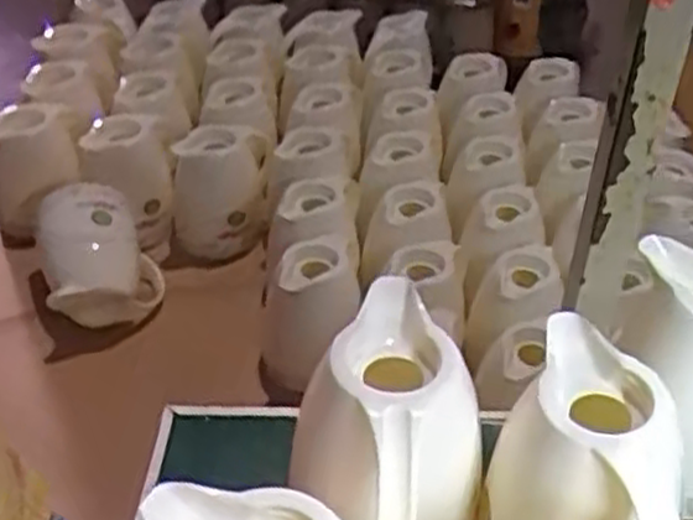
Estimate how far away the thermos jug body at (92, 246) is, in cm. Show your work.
Endpoints: (94, 183), (94, 328)
Actual size ≈ 22.1 cm
Size in the image = 328 - 183 = 145 px
Focal length ≈ 930 px
Distance from the camera = focal length * actual size / size in the image = 930 * 22.1 / 145 = 141.7 cm
